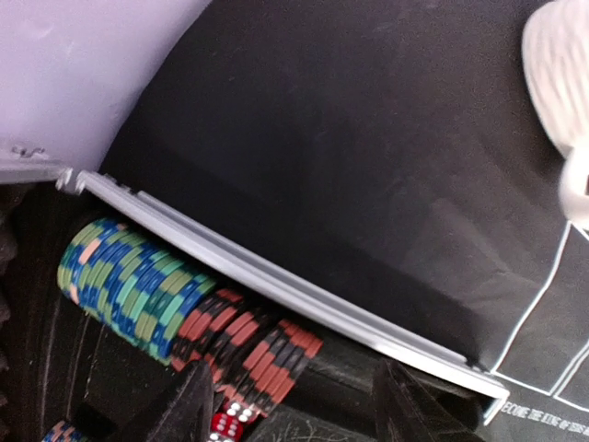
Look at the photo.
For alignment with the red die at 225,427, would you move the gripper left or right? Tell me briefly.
That's left.
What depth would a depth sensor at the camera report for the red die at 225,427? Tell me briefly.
Approximately 12.3 cm.
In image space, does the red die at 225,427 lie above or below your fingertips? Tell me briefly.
In the 2D image, the red die at 225,427 is below the fingertips.
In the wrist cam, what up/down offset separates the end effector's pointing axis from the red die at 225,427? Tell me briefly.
5.6 cm down.
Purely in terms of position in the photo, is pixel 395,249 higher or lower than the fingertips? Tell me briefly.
Pixel 395,249 is higher in the photo.
